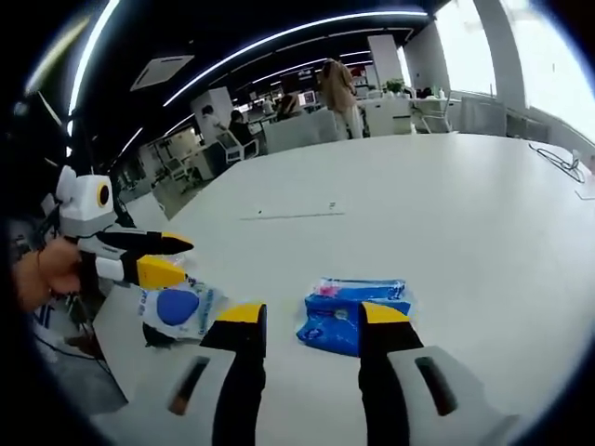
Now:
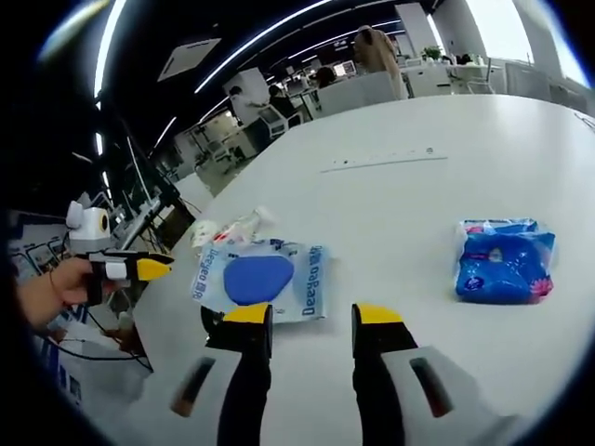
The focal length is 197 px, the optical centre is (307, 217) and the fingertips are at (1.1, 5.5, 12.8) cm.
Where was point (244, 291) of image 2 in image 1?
[169, 314]
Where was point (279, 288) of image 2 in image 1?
[188, 315]
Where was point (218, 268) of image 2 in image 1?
[153, 295]
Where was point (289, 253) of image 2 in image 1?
[197, 290]
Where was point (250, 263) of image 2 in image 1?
[173, 294]
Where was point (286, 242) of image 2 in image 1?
[197, 282]
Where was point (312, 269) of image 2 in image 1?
[207, 305]
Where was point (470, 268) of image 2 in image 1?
[317, 321]
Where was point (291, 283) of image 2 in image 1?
[196, 312]
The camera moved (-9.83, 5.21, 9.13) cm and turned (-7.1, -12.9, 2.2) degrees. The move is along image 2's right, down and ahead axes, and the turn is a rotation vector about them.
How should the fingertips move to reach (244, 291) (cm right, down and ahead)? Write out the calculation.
In image 1: (169, 314)
Lens distortion: too large to triangulate
Depth ≈ 23.2 cm
Right of the camera ≈ -8.1 cm
Down from the camera ≈ 9.6 cm
From the fingertips = (right, down, depth) - fingertips = (-8.1, 9.6, 23.2) - (1.1, 5.5, 12.8) = (-9.2, 4.1, 10.4) cm
Between the fingers? no
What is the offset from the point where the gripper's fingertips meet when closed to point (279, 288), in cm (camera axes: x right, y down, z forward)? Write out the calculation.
In image 1: (188, 315)
Lens distortion: too large to triangulate
Depth ≈ 22.3 cm
Right of the camera ≈ -3.4 cm
Down from the camera ≈ 8.6 cm
From the fingertips = (right, down, depth) - fingertips = (-3.4, 8.6, 22.3) - (1.1, 5.5, 12.8) = (-4.5, 3.1, 9.5) cm
Between the fingers? no
